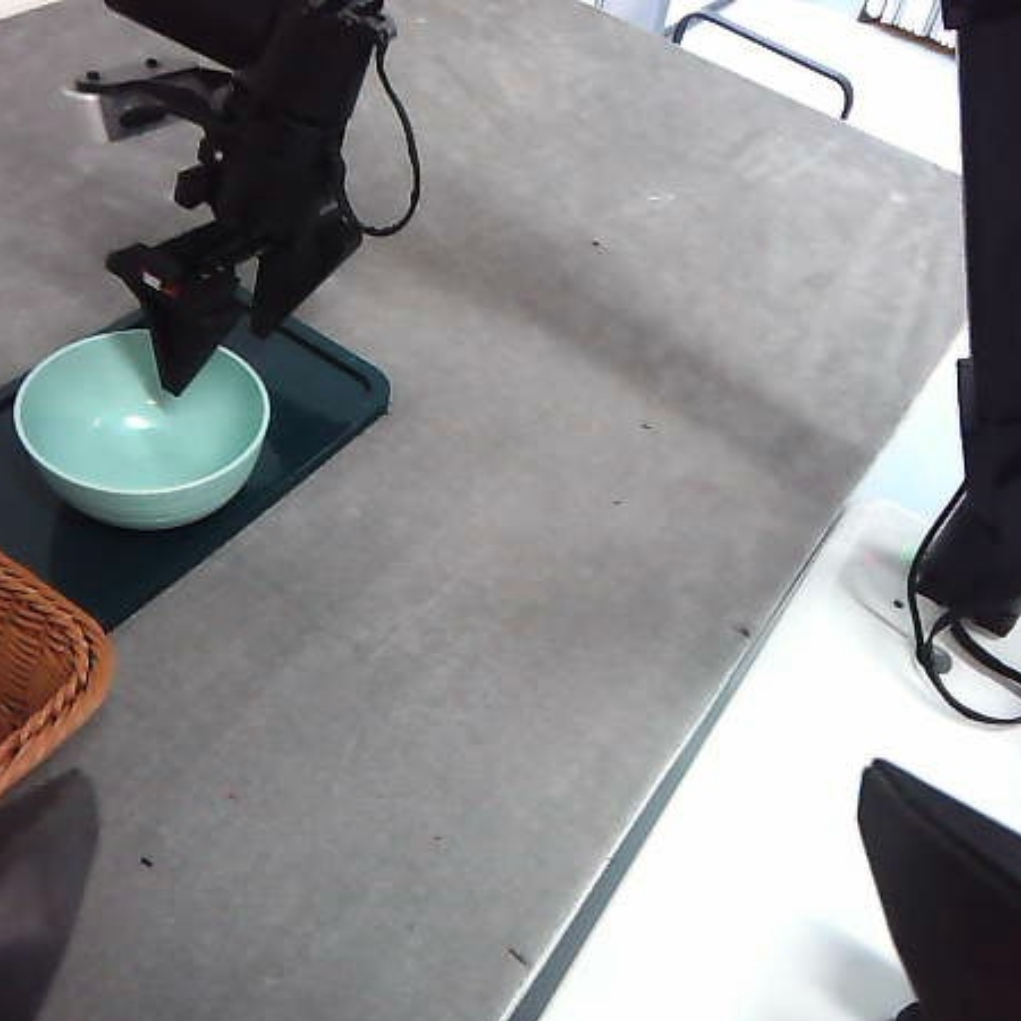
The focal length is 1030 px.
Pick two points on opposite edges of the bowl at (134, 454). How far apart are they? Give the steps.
Real size ≈ 11.9 cm
Edges: (17, 401), (258, 458)
Size in pixels = √((258 - 17)² + (458 - 401)²) = 248 px
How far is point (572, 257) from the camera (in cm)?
76.2
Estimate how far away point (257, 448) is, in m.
0.52
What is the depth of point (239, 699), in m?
0.48
